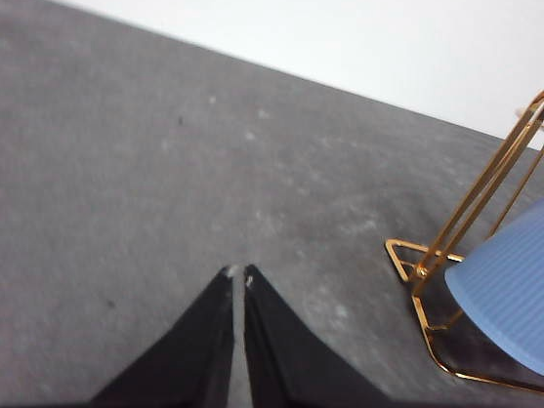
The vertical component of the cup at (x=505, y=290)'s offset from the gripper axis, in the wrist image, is 0.079 metres down.
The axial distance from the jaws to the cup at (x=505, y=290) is 0.108 metres.
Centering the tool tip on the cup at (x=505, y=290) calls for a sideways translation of 0.149 metres to the right.
